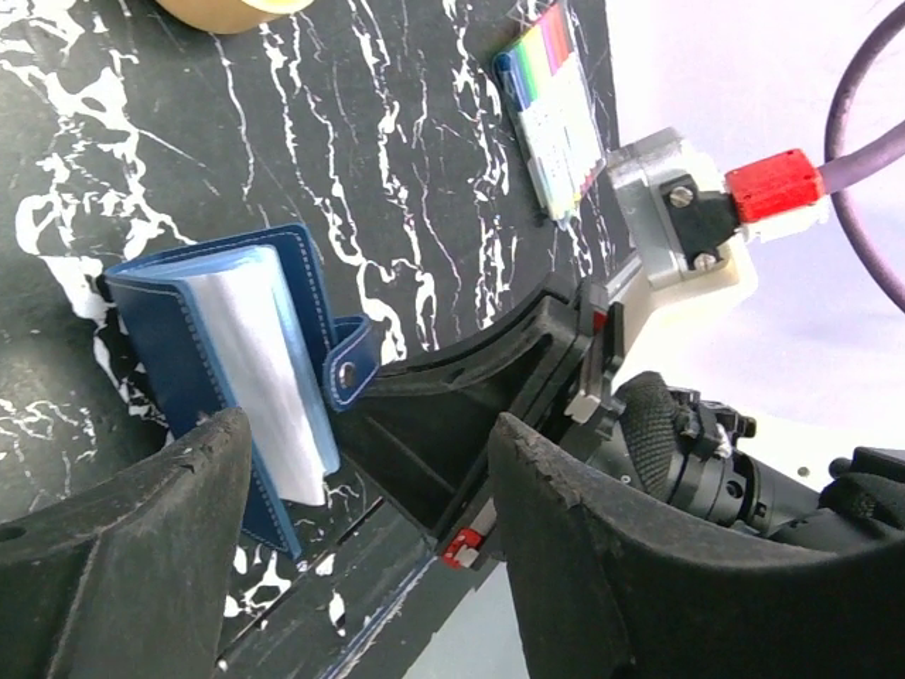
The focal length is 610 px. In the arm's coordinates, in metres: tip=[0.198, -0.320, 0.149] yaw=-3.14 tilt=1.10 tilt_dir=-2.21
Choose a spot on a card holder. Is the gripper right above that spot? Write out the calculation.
Card holder: at (204, 333)
Going straight down, the gripper lands at: (109, 371)
Error right in the image ≈ 0.001 m
Error up in the image ≈ 0.018 m
Image right, in the arm's axes = (cos(yaw), sin(yaw)) = (cos(-3.14), sin(-3.14)) = (-1.000, -0.002)
Image up, in the arm's axes = (-sin(yaw), cos(yaw)) = (0.002, -1.000)
Move = error right * image right + error up * image up = 0.001 * (-1.000, -0.002) + 0.018 * (0.002, -1.000) = (-0.001, -0.018) m
New position = tip + move = (0.198, -0.320) + (-0.001, -0.018) = (0.197, -0.338) m
Length of the move = sqrt((-0.001)^2 + (-0.018)^2) = 0.018 m
Lined up (within 0.02 m)? 0.018 < 0.02, so yes
